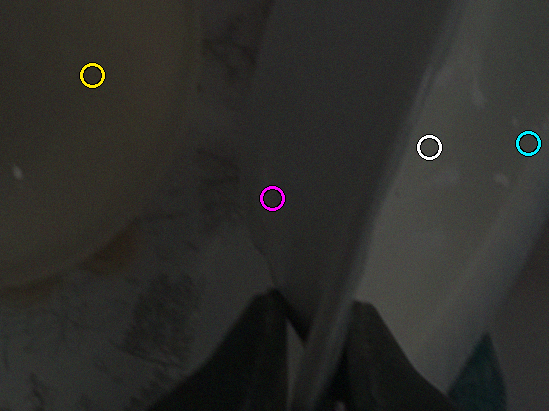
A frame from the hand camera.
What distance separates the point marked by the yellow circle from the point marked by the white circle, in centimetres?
16.5
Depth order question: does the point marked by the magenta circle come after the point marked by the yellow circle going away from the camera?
no
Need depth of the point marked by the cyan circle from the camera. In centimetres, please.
22.2
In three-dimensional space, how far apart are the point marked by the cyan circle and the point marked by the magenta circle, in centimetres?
10.3
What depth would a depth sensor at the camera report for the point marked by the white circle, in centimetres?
22.1
